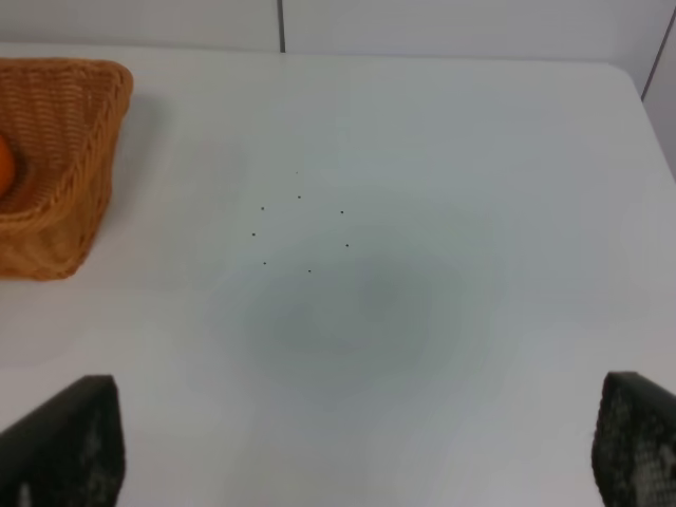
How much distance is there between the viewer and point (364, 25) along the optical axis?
25.97 inches

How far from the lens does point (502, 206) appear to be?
0.53m

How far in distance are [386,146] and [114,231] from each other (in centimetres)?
24.2

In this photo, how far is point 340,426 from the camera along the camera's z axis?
1.313 feet

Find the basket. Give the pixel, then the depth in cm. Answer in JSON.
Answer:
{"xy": [53, 160], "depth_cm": 54.7}

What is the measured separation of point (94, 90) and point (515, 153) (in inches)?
13.97

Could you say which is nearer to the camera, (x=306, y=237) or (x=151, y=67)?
(x=306, y=237)

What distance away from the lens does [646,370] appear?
1.374 feet

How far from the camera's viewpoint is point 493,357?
1.418 feet

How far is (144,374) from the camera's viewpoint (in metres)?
0.42

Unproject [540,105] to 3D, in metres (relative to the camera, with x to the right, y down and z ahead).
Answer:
(0.190, -0.142, 0.615)

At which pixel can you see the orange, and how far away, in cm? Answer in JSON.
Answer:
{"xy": [5, 168], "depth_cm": 51.4}

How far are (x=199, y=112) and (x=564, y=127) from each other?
1.112 feet

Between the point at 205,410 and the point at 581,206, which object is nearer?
the point at 205,410

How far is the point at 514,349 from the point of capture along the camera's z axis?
43.6cm

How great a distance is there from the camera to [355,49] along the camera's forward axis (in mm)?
678

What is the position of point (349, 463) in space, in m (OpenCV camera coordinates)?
(0.005, 0.123, 0.382)

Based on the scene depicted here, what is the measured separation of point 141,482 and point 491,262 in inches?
11.21

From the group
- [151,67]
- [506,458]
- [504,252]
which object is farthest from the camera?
[151,67]
